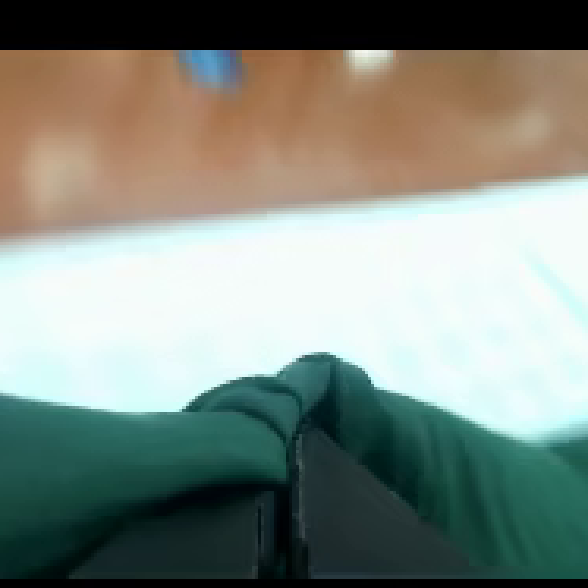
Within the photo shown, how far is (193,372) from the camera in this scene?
2.419 ft

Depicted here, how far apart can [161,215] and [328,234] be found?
0.21m

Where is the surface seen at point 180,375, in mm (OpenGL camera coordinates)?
(-110, -79, -729)

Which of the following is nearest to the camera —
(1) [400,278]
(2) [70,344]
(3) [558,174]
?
(2) [70,344]

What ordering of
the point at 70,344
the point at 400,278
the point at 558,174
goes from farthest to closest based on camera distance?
the point at 558,174
the point at 400,278
the point at 70,344

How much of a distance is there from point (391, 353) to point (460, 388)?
0.09m

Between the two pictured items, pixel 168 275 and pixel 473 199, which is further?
pixel 473 199

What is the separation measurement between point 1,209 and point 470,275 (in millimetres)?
579

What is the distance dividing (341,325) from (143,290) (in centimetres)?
22.3

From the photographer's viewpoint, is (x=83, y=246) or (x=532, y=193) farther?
(x=532, y=193)

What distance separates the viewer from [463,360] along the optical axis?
88.2 centimetres

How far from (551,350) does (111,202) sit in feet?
1.86

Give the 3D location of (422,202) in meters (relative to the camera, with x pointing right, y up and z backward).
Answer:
(0.183, 0.129, -1.080)

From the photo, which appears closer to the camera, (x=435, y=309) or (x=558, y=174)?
(x=435, y=309)

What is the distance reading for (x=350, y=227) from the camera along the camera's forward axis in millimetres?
988

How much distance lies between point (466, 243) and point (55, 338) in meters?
0.58

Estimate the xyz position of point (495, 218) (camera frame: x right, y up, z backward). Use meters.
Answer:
(0.294, 0.110, -1.108)

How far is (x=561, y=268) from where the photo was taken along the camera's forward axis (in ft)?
3.54

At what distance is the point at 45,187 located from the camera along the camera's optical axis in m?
0.85

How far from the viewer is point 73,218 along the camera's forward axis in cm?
82.8

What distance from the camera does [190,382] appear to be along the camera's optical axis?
2.387 ft

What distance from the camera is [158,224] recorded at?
0.87 meters

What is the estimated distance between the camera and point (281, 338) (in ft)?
2.65
